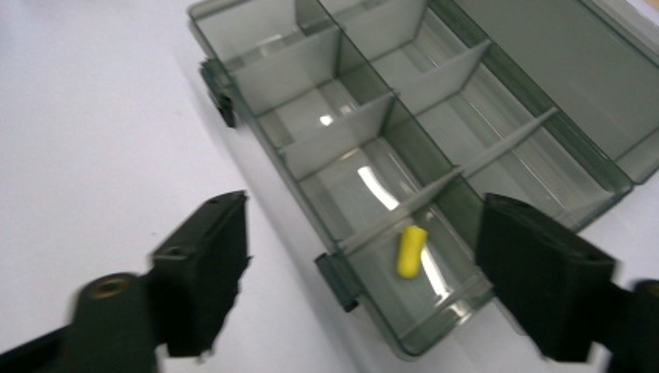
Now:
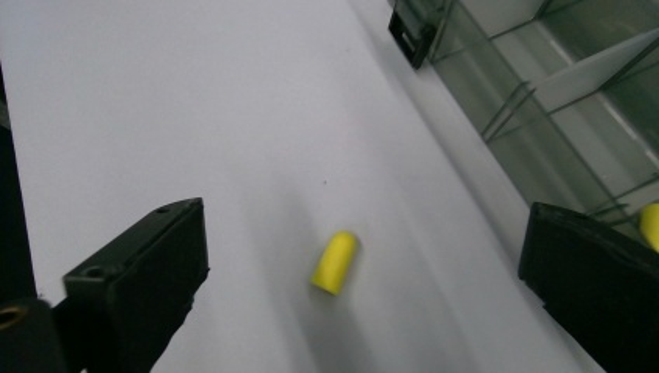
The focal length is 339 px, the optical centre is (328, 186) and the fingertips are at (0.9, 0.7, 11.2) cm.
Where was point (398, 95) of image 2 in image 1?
[220, 151]
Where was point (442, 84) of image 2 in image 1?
[256, 139]
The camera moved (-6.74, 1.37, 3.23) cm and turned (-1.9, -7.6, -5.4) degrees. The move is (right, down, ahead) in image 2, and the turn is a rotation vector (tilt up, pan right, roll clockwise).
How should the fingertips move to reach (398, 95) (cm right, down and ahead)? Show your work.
In image 1: (220, 151)
Lens distortion: small
With the camera's turn undone = (220, 151) rotated by (1.9, 7.6, 5.4) degrees = (272, 133)
Disparity in x = 272 - 398 = -126 px
Pixels from centre = 272 - 328 = -56 px
Depth = (focal length × move right - pixels from centre × move ahead) / disparity = (339 × (-6.74) - (-56) × 3.23) / (-126) = (-2284.86 - (-180.88)) / (-126) = -2103.98 / (-126) = 16.7 cm
Right of the camera = (x - centre x) × depth / focal length = (398 - 328) × 16.7 / 339 = 3.4 cm
Down from the camera = (y - centre y) × depth / focal length = (95 - 186) × 16.7 / 339 = -4.5 cm
Offset = (right, down, depth) - fingertips = (3.4, -4.5, 16.7) - (0.9, 0.7, 11.2) = (2.5, -5.2, 5.5) cm
Would closing now pinch that exact spot? no
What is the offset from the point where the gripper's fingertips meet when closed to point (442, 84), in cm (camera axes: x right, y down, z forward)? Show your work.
In image 1: (256, 139)
Lens distortion: small
With the camera's turn undone = (256, 139) rotated by (1.9, 7.6, 5.4) degrees = (307, 124)
Disparity in x = 307 - 442 = -135 px
Pixels from centre = 307 - 328 = -21 px
Depth = (focal length × move right - pixels from centre × move ahead) / disparity = (339 × (-6.74) - (-21) × 3.23) / (-135) = (-2284.86 - (-67.83)) / (-135) = -2217.03 / (-135) = 16.4 cm
Right of the camera = (x - centre x) × depth / focal length = (442 - 328) × 16.4 / 339 = 5.5 cm
Down from the camera = (y - centre y) × depth / focal length = (84 - 186) × 16.4 / 339 = -4.9 cm
Offset = (right, down, depth) - fingertips = (5.5, -4.9, 16.4) - (0.9, 0.7, 11.2) = (4.6, -5.6, 5.2) cm
Would closing now pinch that exact spot? no
